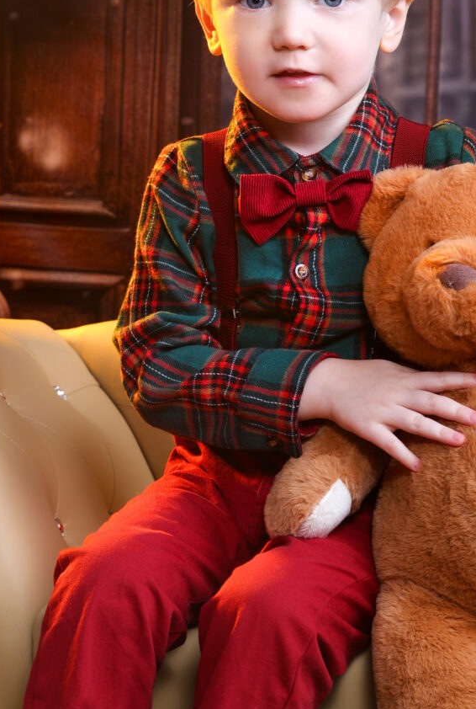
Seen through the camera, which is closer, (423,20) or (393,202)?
(393,202)

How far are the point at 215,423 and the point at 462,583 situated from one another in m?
0.25

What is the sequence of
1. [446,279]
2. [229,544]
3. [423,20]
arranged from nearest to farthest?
1. [446,279]
2. [229,544]
3. [423,20]

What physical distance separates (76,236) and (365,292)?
1267mm

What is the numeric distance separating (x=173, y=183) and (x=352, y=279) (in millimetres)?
202

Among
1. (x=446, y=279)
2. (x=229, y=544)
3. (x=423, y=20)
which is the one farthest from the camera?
(x=423, y=20)

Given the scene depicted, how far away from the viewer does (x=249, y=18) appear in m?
1.19

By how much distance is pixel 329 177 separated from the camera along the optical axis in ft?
4.13

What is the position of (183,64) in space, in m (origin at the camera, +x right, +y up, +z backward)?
(-0.09, 0.51, -2.29)

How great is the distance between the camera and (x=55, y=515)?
1342mm

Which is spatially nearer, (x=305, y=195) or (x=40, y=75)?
(x=305, y=195)

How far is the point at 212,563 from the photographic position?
1178 millimetres

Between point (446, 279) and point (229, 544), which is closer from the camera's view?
point (446, 279)

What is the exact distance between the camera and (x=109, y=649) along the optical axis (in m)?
1.08

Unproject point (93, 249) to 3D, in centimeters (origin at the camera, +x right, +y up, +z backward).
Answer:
(-25, 19, -234)

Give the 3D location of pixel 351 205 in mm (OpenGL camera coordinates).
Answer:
(103, 136, -1209)

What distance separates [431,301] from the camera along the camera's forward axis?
1.03 metres

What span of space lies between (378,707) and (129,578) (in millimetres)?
226

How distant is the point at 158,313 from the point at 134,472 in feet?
1.36

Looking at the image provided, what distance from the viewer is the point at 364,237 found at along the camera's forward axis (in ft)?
3.81

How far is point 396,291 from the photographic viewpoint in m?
1.10

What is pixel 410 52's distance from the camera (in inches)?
88.7

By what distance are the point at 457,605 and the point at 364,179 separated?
15.3 inches
